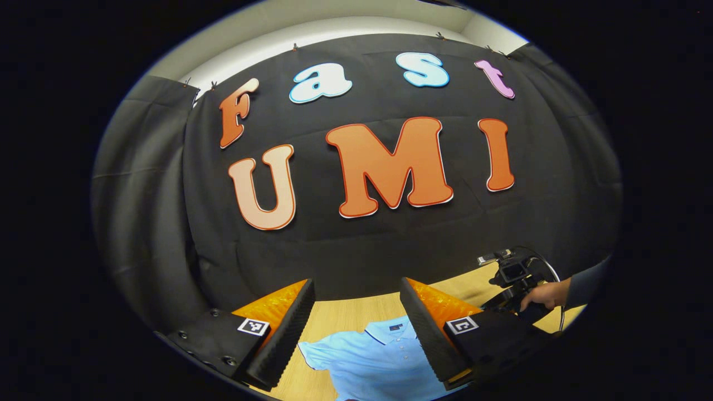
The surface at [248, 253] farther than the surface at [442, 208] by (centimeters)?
10.8
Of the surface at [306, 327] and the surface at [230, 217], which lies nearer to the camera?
surface at [306, 327]
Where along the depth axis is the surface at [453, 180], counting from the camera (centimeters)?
48.6
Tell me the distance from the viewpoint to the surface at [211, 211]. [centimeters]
60.1
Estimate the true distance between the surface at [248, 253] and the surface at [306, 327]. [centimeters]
40.8
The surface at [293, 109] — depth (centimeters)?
50.5
